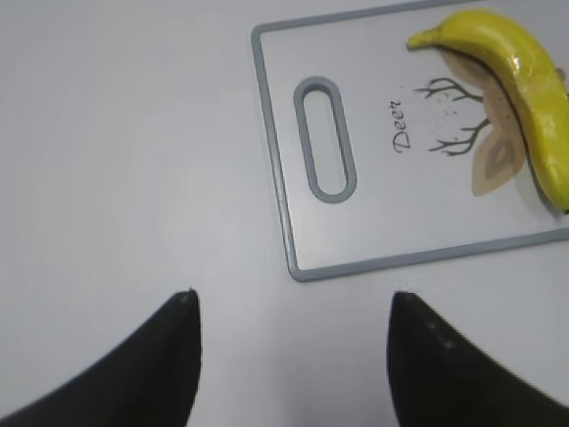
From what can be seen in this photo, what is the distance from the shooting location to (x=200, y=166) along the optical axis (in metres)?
0.41

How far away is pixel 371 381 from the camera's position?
1.211 feet

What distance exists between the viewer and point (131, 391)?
0.249ft

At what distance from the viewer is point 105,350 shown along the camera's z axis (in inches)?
14.95

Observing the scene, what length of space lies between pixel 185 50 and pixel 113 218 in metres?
0.16

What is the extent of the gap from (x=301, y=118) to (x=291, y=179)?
0.05 metres

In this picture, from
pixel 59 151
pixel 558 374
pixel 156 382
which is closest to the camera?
pixel 156 382

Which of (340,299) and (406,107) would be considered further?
(406,107)

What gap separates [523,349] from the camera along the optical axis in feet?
1.22

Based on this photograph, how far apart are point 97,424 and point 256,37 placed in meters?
0.40

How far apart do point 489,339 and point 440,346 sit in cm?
31.8

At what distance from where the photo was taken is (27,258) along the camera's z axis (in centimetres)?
39.7

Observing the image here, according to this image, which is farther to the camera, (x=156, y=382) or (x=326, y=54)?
(x=326, y=54)

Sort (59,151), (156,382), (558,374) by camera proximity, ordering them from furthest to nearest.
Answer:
(59,151) → (558,374) → (156,382)

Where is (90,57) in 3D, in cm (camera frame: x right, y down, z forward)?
(-17.4, -14.0, 43.1)

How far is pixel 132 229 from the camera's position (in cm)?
39.9

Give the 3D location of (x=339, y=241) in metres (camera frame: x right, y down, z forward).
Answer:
(0.044, 0.023, 0.389)

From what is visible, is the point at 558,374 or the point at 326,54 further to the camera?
the point at 326,54

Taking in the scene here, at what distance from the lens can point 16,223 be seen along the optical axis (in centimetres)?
40.3

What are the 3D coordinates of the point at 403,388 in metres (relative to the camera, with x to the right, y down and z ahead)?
(0.026, 0.038, 0.107)

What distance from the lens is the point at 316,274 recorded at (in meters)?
0.38

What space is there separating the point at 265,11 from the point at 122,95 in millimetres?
149

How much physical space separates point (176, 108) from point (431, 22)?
0.24m
